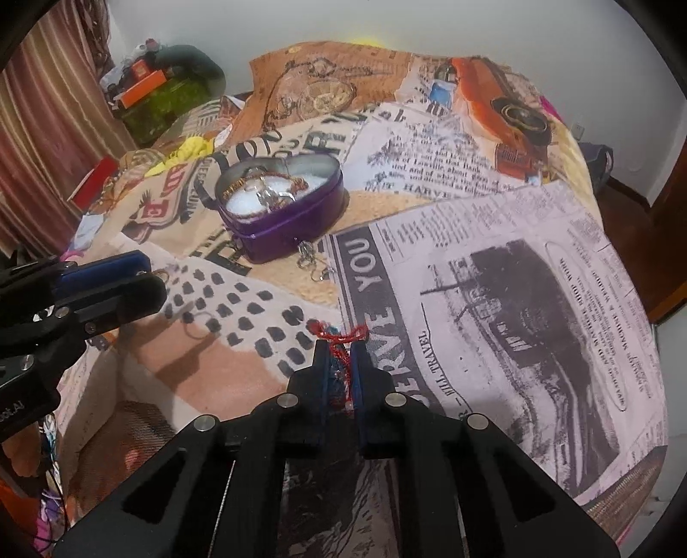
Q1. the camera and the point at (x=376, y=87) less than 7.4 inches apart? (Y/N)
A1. N

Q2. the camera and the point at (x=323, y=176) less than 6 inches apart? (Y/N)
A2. N

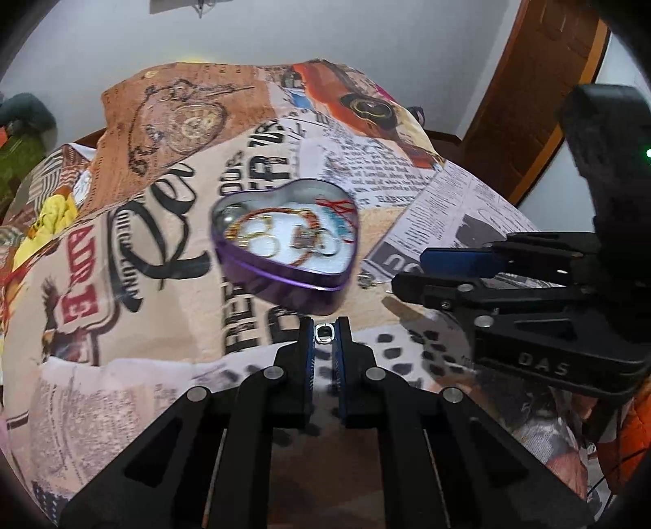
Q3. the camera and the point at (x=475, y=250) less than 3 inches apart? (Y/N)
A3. N

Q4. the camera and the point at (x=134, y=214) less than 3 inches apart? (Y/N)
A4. N

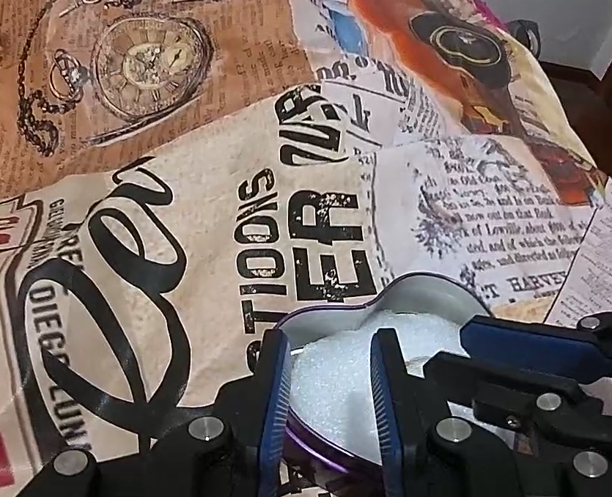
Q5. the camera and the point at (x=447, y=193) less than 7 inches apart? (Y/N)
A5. N

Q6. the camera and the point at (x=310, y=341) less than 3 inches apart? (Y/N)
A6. N

